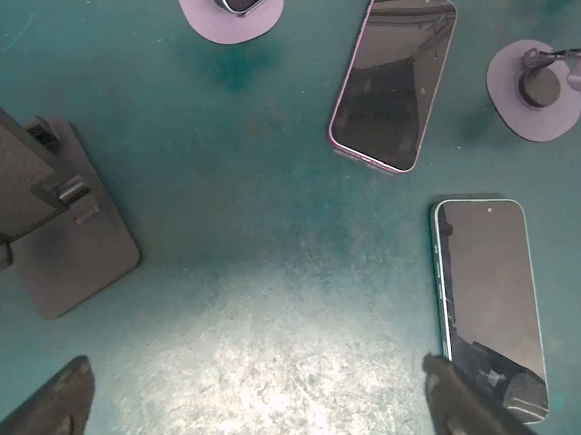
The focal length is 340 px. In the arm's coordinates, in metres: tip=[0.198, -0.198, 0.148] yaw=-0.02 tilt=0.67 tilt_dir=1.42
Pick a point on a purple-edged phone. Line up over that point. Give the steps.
Purple-edged phone: pixel (386, 98)
Going straight down, the gripper lands at: (231, 308)
Error right in the image ≈ 0.119 m
Error up in the image ≈ 0.147 m
Image right, in the arm's axes = (cos(yaw), sin(yaw)) = (cos(-0.02), sin(-0.02)) = (1.000, -0.020)
Image up, in the arm's axes = (-sin(yaw), cos(yaw)) = (0.020, 1.000)
Move = error right × image right + error up × image up = 0.119 × (1.000, -0.020) + 0.147 × (0.020, 1.000) = (0.122, 0.145) m
New position = tip + move = (0.198, -0.198) + (0.122, 0.145) = (0.320, -0.053) m
Length of the move = √(0.122² + 0.145²) = 0.189 m
Lined up to begin with (within 0.02 m)? 0.189 ≥ 0.02, so no
